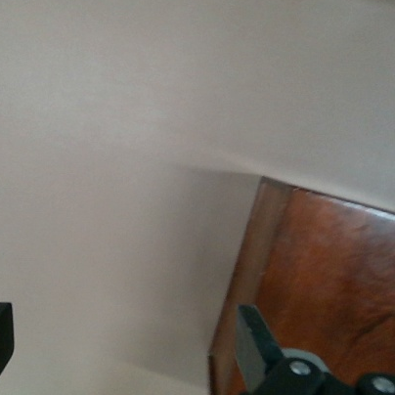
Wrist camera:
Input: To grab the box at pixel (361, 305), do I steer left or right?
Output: It's right for the box at pixel (361, 305).
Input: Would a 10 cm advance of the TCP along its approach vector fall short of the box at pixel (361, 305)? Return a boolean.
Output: True
